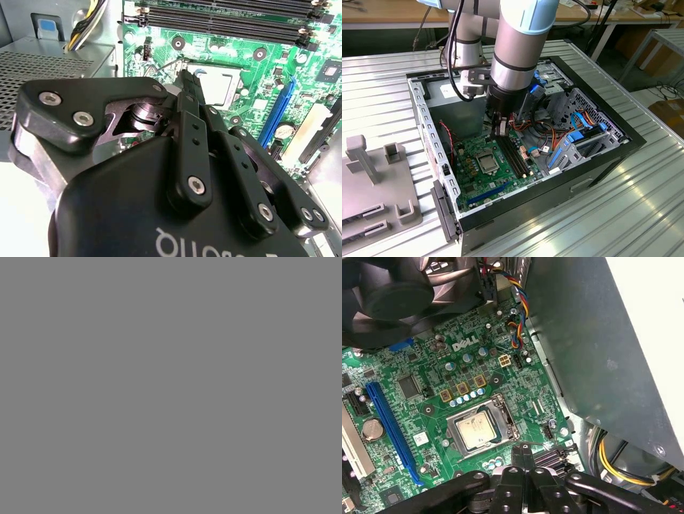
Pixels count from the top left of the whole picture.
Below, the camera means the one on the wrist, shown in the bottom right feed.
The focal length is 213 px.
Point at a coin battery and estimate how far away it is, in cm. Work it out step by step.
Location: (371, 429)
Endpoints: (367, 420), (376, 439)
Size in pixels = sqrt((376 - 367)**2 + (439 - 420)**2) = 21 px
Physical size ~ 2.1 cm
Depth = focal length * physical size / size in pixels = 213 * 2.1 / 21 = 21.3 cm
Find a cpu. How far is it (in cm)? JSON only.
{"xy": [476, 431], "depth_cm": 21.2}
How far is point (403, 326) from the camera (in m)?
0.153
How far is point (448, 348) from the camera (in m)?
0.213
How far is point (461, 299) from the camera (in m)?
0.148
